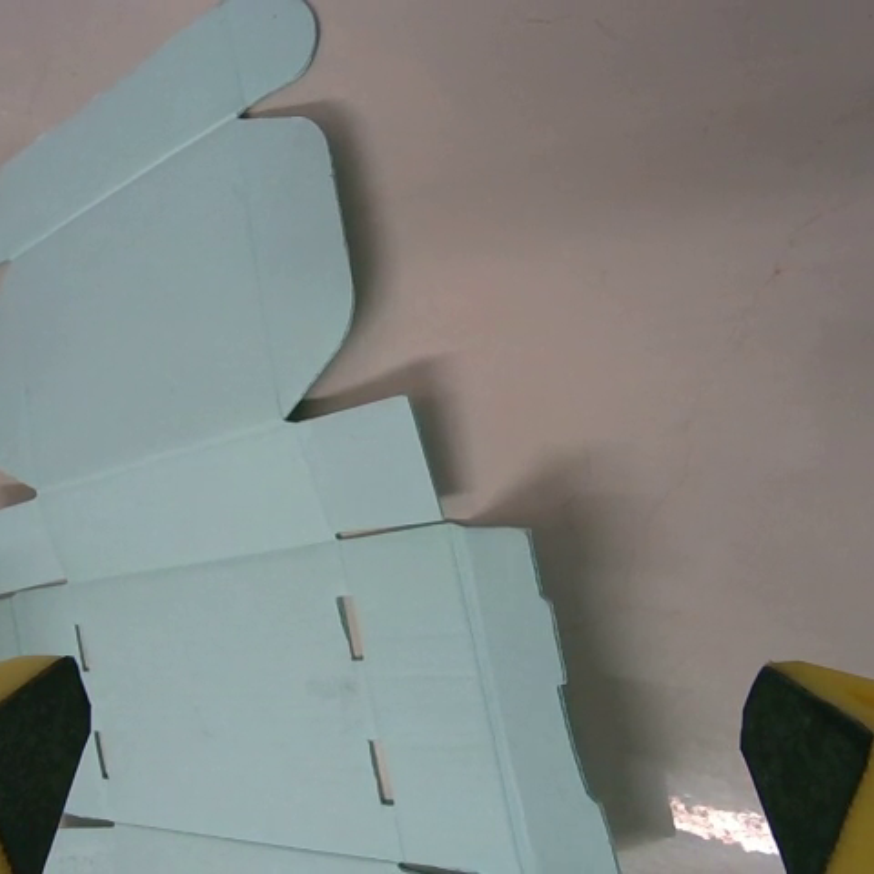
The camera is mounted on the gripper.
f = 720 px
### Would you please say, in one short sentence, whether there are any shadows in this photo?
Yes, there are shadows in the photo.

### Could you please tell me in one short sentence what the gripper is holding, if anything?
The gripper isn't holding anything.

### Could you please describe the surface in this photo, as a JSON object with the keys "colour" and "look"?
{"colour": "pinkish brown", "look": "flat and mostly plain"}

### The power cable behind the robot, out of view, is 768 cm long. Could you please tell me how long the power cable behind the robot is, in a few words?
768 cm long

### Distance from the jaw tips to the slotted sheet near 243,547 along the approach axis (mm)? Leave out the unit.
130

### How big is the sideways gap from the hand to the slotted sheet near 243,547, and which way (mm)?
57 to the left

